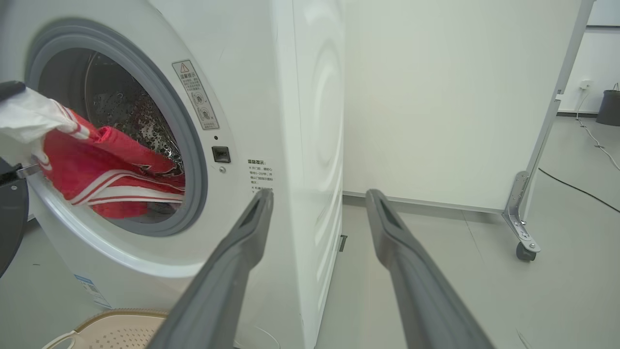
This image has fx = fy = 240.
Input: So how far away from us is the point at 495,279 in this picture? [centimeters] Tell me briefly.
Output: The estimated depth of the point at 495,279 from the camera is 65.9 cm.
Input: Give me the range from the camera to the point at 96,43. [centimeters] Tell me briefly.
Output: Seen from the camera, the point at 96,43 lies at a depth of 27.6 cm.
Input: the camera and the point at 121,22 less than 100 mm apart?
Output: No.
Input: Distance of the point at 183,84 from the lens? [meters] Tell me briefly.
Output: The camera sees the point at 183,84 at a depth of 0.273 m.
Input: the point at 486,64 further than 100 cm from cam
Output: No.
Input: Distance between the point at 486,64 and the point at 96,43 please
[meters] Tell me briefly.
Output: The distance separating the point at 486,64 and the point at 96,43 is roughly 0.876 m.
